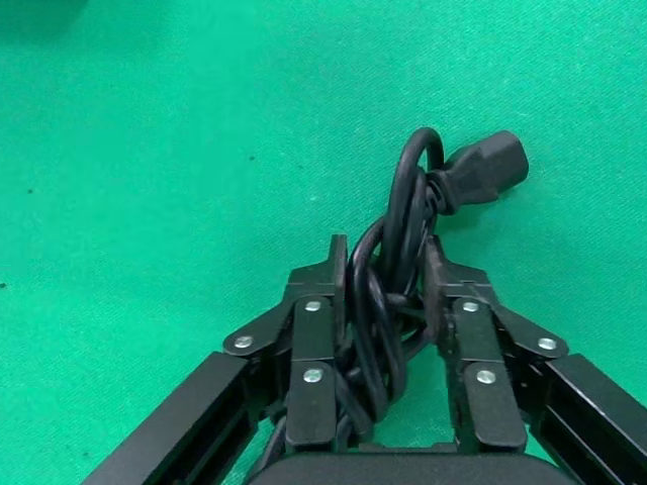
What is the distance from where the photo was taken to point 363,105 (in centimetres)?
19.2

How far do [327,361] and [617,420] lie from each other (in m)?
0.058

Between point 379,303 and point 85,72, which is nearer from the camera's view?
point 379,303

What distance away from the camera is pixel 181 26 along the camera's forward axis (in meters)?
0.205

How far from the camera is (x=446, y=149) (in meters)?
0.186

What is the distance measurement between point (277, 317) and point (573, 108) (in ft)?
0.510

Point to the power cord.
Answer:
(406,198)

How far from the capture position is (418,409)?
181 millimetres

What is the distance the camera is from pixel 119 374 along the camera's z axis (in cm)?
19.8

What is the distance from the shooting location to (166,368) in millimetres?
195

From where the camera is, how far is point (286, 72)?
197 millimetres

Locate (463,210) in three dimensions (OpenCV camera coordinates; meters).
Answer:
(0.060, -0.014, 0.183)

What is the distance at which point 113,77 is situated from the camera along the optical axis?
0.207 meters

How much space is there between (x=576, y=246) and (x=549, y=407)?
105mm

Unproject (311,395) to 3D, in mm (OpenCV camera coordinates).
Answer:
(-2, 31, 88)

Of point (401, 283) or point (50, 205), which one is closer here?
point (401, 283)
